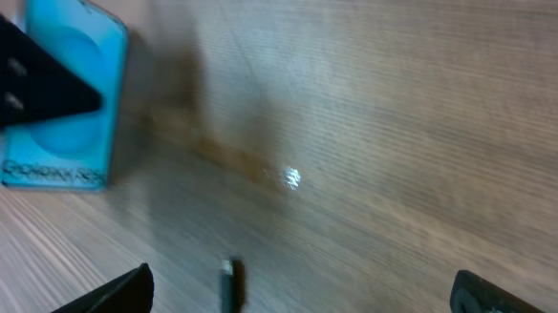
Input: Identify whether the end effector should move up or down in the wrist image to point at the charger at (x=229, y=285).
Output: down
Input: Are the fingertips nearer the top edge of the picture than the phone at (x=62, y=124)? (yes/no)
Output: no
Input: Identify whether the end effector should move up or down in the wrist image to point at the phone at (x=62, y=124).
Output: up
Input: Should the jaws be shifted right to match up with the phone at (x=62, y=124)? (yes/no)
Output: no
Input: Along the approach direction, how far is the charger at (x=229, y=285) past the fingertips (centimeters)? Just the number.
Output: 6.9
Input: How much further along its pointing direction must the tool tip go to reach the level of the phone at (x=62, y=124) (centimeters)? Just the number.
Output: 13.9
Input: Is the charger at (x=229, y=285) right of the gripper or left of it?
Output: left
